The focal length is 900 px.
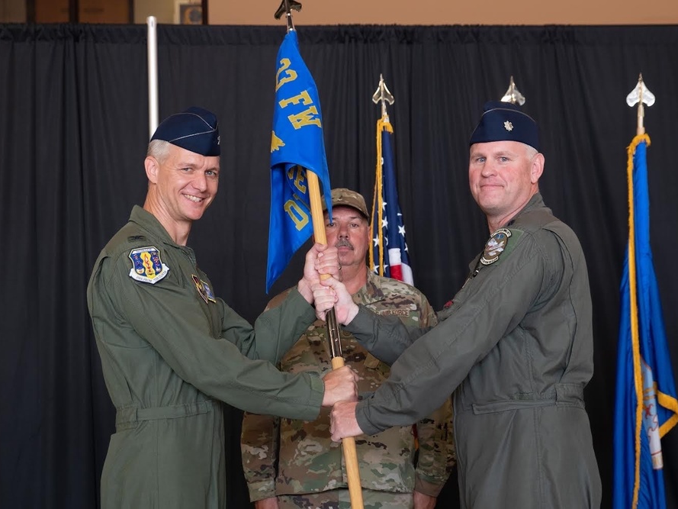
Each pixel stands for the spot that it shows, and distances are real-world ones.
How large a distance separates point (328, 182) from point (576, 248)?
0.82 m

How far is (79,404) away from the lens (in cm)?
444

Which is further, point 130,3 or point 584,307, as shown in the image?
point 130,3

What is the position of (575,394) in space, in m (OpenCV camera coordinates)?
(0.70, 0.41, 2.66)

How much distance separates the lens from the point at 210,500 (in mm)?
2663

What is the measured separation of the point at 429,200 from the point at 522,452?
2.26 metres

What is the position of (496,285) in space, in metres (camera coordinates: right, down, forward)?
(0.45, 0.09, 2.59)

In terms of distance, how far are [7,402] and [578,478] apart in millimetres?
2979

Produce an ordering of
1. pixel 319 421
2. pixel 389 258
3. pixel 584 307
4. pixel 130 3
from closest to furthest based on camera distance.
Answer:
pixel 584 307, pixel 319 421, pixel 389 258, pixel 130 3

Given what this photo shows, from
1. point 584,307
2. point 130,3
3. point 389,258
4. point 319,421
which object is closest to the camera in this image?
point 584,307

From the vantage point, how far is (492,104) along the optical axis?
118 inches

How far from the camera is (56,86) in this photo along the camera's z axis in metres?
4.56

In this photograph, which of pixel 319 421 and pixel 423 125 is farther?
pixel 423 125

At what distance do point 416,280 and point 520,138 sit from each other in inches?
70.6

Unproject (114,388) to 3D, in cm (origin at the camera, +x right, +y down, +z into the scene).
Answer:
(-65, 38, 261)

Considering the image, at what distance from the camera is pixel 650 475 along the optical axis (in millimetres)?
3870

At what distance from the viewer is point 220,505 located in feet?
8.96

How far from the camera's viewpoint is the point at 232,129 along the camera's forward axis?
15.2 feet

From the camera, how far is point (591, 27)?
472cm

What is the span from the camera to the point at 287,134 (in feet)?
9.50

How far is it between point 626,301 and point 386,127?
1354 mm

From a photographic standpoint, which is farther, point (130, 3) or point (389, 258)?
point (130, 3)

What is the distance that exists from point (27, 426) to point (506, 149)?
2.86 m
